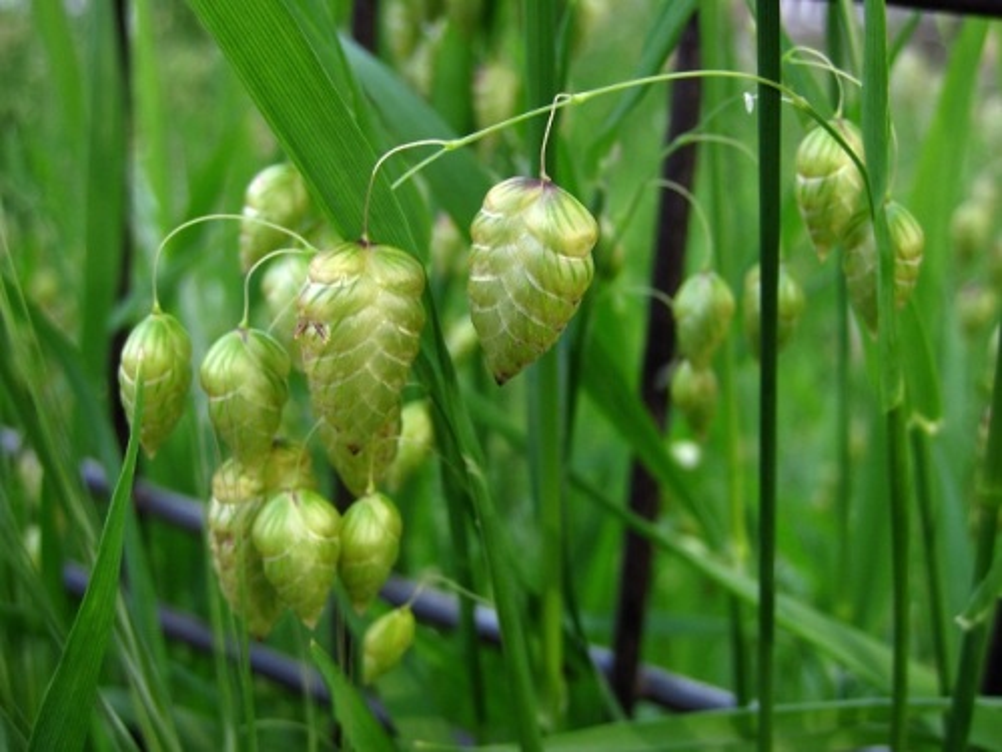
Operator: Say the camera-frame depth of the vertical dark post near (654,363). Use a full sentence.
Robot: In this image, the depth of the vertical dark post near (654,363) is roughly 246 millimetres.
